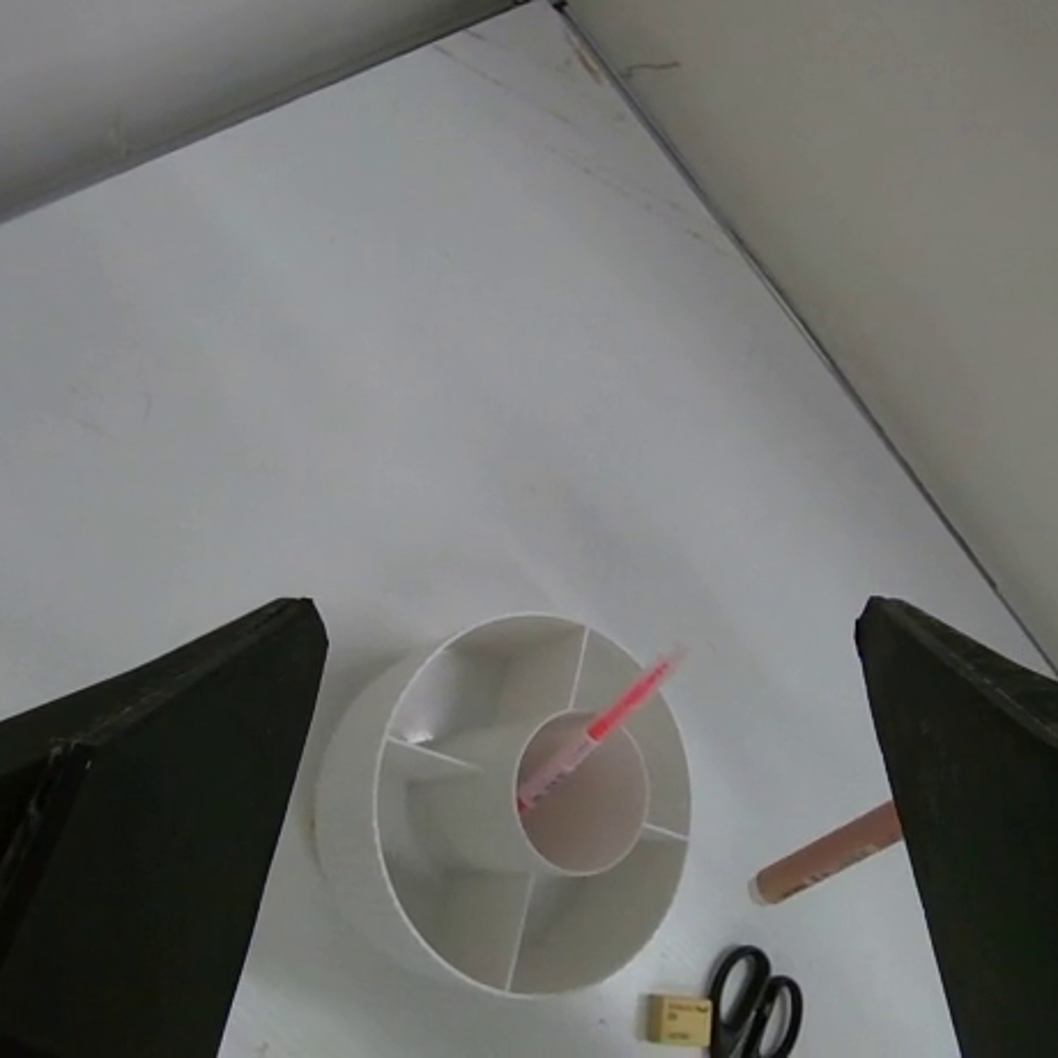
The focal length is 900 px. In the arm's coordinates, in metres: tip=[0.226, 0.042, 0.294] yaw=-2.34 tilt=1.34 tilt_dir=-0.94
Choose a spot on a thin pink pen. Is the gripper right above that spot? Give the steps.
Thin pink pen: at (539, 783)
Spot straight below the gripper: (203, 780)
Offset right in the picture ≈ 0.108 m
Offset up in the picture ≈ -0.002 m
Picture right, in the arm's axes = (cos(yaw), sin(yaw)) = (cos(-2.34), sin(-2.34)) = (-0.696, -0.718)
Picture up, in the arm's axes = (-sin(yaw), cos(yaw)) = (0.718, -0.696)
Move = offset right × picture right + offset up × picture up = 0.108 × (-0.696, -0.718) + (-0.002) × (0.718, -0.696) = (-0.077, -0.076) m
New position = tip + move = (0.226, 0.042) + (-0.077, -0.076) = (0.149, -0.034) m
Distance to move = √((-0.077)² + (-0.076)²) = 0.108 m
Lined up (within 0.02 m)? 0.108 ≥ 0.02, so no
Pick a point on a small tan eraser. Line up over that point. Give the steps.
Small tan eraser: at (677, 1017)
Spot straight below the gripper: (203, 780)
Offset right in the picture ≈ 0.242 m
Offset up in the picture ≈ -0.103 m
Picture right, in the arm's axes = (cos(yaw), sin(yaw)) = (cos(-2.34), sin(-2.34)) = (-0.696, -0.718)
Picture up, in the arm's axes = (-sin(yaw), cos(yaw)) = (0.718, -0.696)
Move = offset right × picture right + offset up × picture up = 0.242 × (-0.696, -0.718) + (-0.103) × (0.718, -0.696) = (-0.242, -0.102) m
New position = tip + move = (0.226, 0.042) + (-0.242, -0.102) = (-0.016, -0.060) m
Distance to move = √((-0.242)² + (-0.102)²) = 0.263 m
Already lined up (within 0.02 m)? 0.263 ≥ 0.02, so no
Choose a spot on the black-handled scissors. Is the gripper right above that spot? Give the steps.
Black-handled scissors: at (744, 1006)
Spot straight below the gripper: (203, 780)
Offset right in the picture ≈ 0.294 m
Offset up in the picture ≈ -0.102 m
Picture right, in the arm's axes = (cos(yaw), sin(yaw)) = (cos(-2.34), sin(-2.34)) = (-0.696, -0.718)
Picture up, in the arm's axes = (-sin(yaw), cos(yaw)) = (0.718, -0.696)
Move = offset right × picture right + offset up × picture up = 0.294 × (-0.696, -0.718) + (-0.102) × (0.718, -0.696) = (-0.278, -0.140) m
New position = tip + move = (0.226, 0.042) + (-0.278, -0.140) = (-0.052, -0.098) m
Distance to move = √((-0.278)² + (-0.140)²) = 0.311 m
Lined up (within 0.02 m)? 0.311 ≥ 0.02, so no
